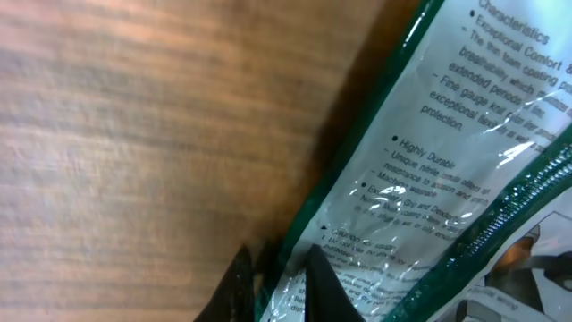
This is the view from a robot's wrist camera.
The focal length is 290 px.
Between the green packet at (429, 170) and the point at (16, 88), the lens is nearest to the point at (16, 88).
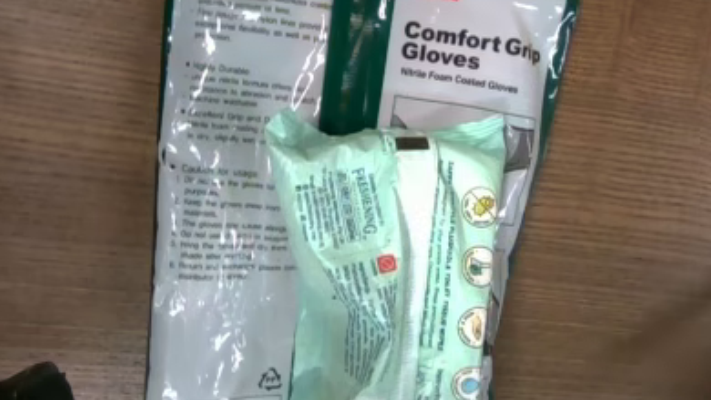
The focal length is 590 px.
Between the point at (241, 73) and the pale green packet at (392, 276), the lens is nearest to the pale green packet at (392, 276).
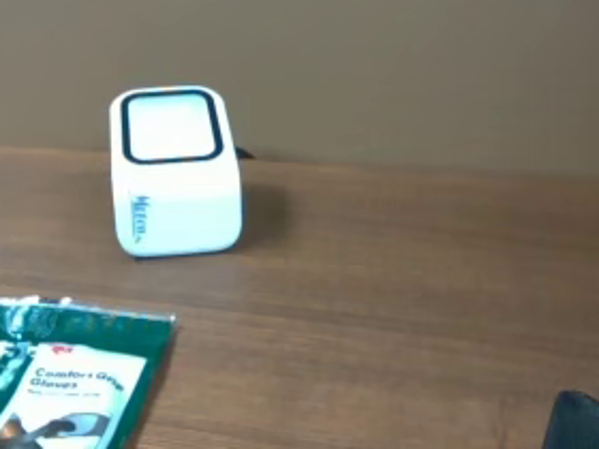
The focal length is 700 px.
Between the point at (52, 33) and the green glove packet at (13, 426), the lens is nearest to the green glove packet at (13, 426).
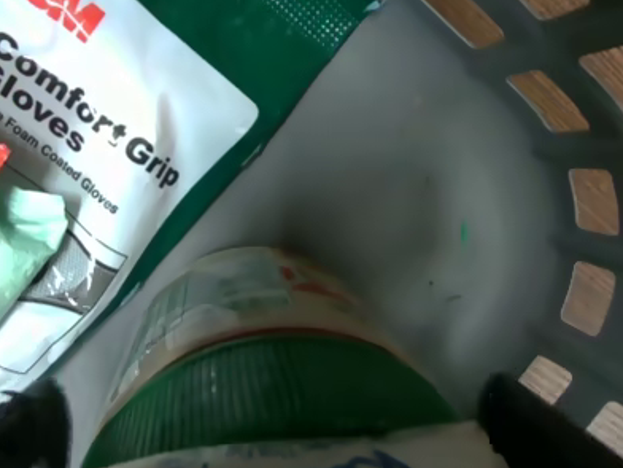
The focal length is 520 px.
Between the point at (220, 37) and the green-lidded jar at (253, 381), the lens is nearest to the green-lidded jar at (253, 381).
